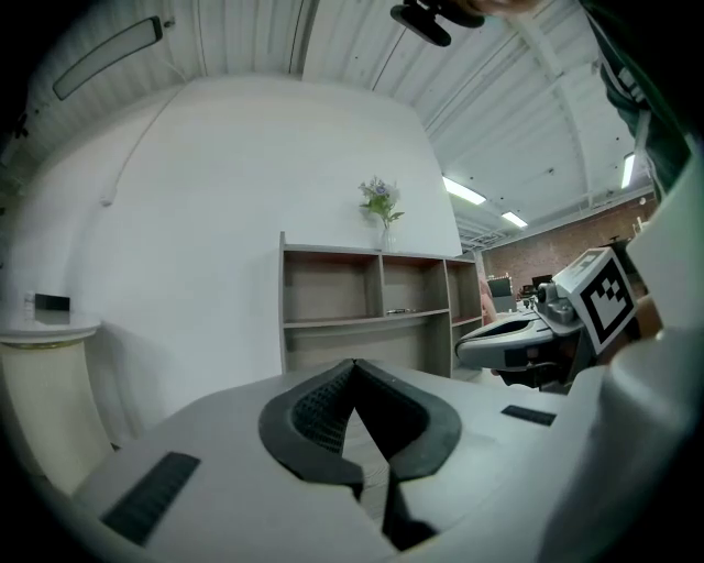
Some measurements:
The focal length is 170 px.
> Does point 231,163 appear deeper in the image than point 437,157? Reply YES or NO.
NO
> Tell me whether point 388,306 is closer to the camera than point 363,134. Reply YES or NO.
YES
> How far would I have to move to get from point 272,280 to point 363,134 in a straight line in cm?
100.5 cm
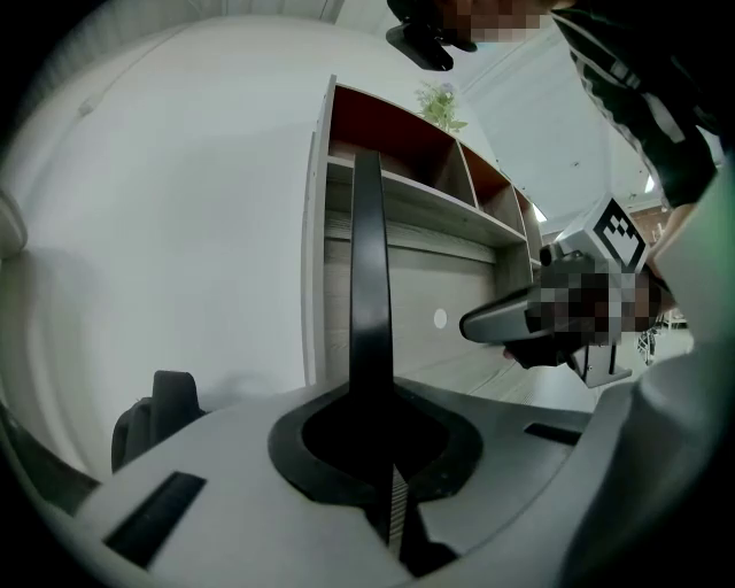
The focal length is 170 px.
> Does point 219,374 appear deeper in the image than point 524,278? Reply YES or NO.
NO
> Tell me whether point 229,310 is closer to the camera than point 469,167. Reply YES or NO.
YES
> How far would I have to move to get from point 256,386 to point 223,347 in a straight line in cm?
8.8 cm
